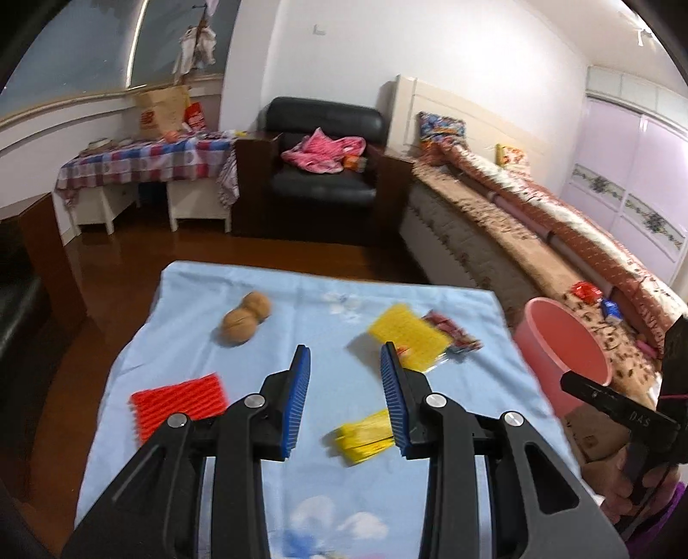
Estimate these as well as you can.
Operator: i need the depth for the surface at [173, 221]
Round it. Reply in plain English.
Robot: Maybe 127 cm.
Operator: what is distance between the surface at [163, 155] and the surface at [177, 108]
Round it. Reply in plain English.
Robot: Best guess: 52 cm.
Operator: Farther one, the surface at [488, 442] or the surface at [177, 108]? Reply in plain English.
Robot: The surface at [177, 108] is more distant.
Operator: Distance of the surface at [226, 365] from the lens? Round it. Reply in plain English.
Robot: Depth: 24 cm.
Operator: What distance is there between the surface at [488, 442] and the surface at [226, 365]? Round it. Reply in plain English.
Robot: 25 cm
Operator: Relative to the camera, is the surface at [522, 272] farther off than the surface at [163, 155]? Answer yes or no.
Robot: No
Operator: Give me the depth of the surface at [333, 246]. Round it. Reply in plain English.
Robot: It's 142 cm away.
